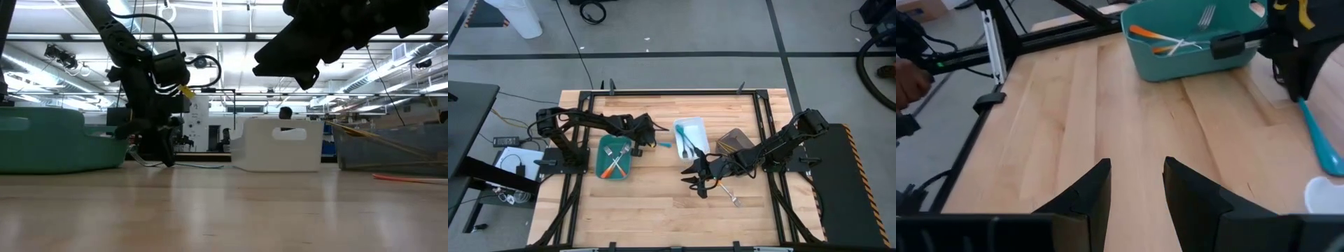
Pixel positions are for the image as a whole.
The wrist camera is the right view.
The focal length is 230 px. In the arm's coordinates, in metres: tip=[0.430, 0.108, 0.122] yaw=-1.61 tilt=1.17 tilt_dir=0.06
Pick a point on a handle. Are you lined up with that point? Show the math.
Handle: pixel (1319, 143)
Spot straight below the gripper: (1161, 251)
Error right in the picture ≈ 0.176 m
Error up in the picture ≈ 0.091 m
Picture right, in the arm's axes = (cos(yaw), sin(yaw)) = (cos(-1.61), sin(-1.61)) = (-0.039, -0.999)
Picture up, in the arm's axes = (-sin(yaw), cos(yaw)) = (0.999, -0.039)
Move = error right × picture right + error up × picture up = 0.176 × (-0.039, -0.999) + 0.091 × (0.999, -0.039) = (0.084, -0.179) m
Target = tip + move = (0.430, 0.108) + (0.084, -0.179) = (0.514, -0.071) m
Length of the move = √(0.084² + (-0.179)²) = 0.198 m
Lined up (within 0.02 m)? 0.198 ≥ 0.02, so no
